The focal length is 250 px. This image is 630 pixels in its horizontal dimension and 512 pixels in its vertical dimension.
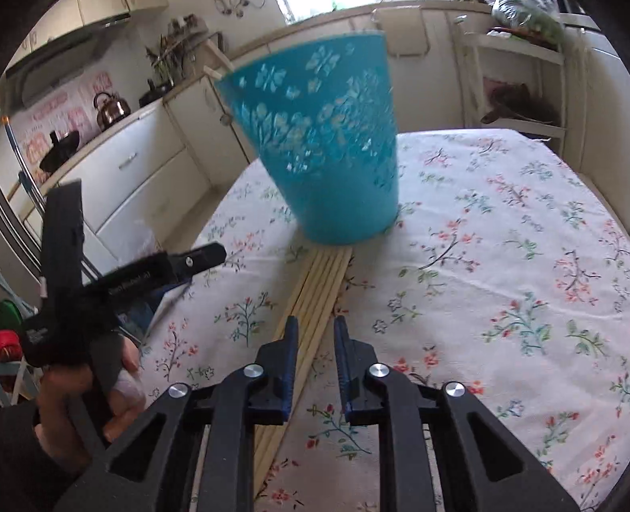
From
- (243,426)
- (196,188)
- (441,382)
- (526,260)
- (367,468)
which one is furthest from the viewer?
(196,188)

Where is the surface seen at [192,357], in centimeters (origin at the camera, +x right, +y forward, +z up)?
(-9.9, 16.8, -8.1)

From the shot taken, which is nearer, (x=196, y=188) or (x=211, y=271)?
(x=211, y=271)

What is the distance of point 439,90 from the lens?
0.70 m

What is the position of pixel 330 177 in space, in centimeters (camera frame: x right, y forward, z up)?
(1.0, 15.9, 5.3)

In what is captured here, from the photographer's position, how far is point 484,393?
0.09 m

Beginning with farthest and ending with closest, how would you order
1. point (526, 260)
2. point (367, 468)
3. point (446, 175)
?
point (446, 175) > point (526, 260) > point (367, 468)

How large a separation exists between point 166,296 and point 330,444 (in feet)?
0.73

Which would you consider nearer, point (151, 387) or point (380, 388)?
point (380, 388)

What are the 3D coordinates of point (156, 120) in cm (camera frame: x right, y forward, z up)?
(-89.3, 102.3, 77.6)

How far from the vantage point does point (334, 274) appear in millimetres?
188

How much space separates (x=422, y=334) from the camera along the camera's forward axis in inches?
5.18

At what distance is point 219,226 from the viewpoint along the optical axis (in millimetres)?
297

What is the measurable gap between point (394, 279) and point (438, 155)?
7.95 inches

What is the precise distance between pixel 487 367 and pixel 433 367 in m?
0.03

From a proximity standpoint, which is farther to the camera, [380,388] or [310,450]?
[310,450]

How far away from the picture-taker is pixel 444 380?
107mm

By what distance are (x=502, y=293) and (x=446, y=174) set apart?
0.16m

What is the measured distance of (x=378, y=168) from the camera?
0.538 ft

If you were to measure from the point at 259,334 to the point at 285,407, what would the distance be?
0.355ft

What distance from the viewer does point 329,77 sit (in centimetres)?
11.0

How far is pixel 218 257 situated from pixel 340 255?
0.10 metres

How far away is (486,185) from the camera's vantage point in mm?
204
